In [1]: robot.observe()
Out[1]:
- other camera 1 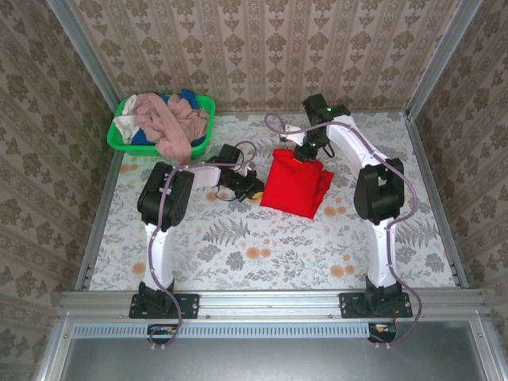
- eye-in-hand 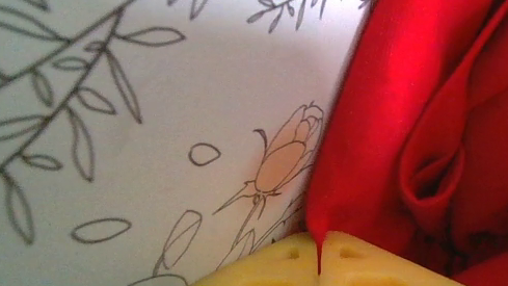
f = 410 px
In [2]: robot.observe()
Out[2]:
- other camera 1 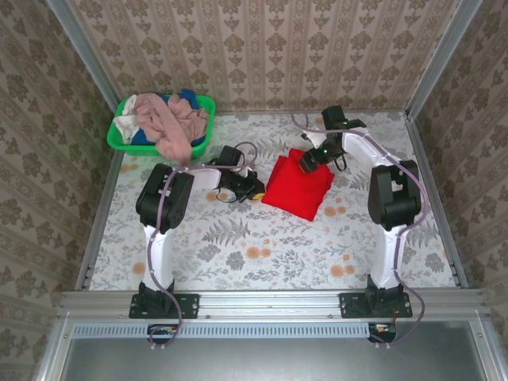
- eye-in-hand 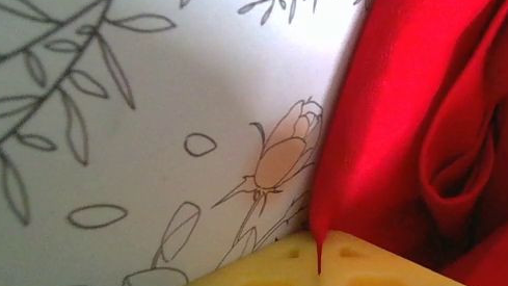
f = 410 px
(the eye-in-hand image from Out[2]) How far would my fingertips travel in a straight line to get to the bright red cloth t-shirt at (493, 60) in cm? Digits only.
6.4
